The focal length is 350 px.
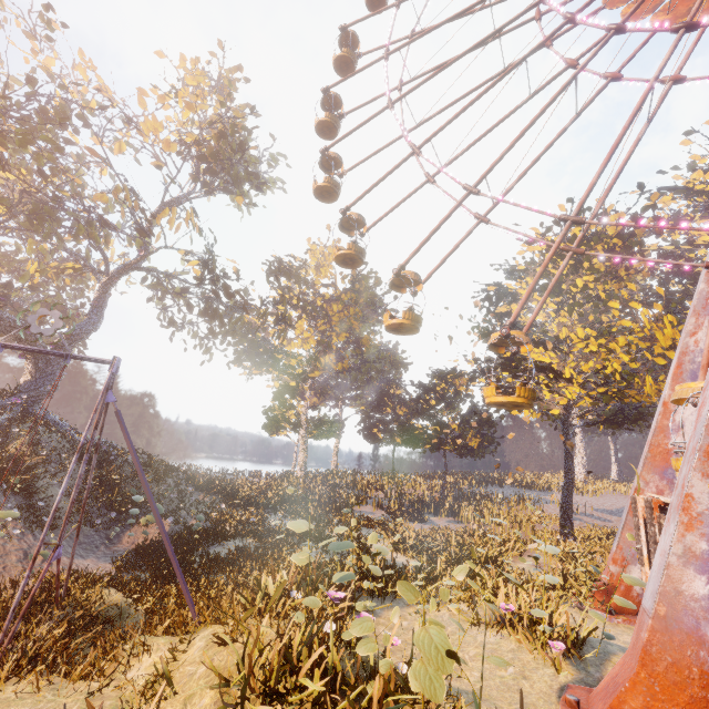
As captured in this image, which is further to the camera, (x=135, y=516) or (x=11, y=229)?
(x=11, y=229)

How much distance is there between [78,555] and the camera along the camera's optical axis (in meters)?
13.7

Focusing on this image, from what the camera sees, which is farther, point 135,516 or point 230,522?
point 230,522

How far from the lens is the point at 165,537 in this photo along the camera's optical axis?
340 inches

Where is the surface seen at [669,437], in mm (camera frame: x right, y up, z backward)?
(11051, -2894, -12430)

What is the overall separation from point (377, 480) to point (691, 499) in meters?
38.5

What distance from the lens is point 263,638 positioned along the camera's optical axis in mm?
6402

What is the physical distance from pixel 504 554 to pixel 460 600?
7930mm

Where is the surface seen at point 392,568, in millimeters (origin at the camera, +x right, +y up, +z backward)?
(1295, -7261, -12008)

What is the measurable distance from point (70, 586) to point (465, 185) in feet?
63.2

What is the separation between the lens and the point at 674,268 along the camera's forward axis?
42969 mm

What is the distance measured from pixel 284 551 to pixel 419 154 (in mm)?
18525

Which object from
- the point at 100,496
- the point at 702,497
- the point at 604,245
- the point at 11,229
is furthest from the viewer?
the point at 11,229

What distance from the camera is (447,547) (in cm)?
1769

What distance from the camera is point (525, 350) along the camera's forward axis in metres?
13.5

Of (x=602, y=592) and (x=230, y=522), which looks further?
(x=230, y=522)

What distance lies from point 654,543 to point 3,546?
19269 mm

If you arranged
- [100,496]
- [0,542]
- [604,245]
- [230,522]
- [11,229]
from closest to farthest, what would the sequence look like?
[0,542], [100,496], [230,522], [604,245], [11,229]

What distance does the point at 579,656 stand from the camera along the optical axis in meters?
8.03

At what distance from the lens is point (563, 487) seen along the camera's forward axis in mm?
21422

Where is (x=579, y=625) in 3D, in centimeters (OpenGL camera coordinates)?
(560, -673, -881)

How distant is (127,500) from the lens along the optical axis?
17203mm

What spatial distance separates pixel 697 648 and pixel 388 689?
4.89 meters
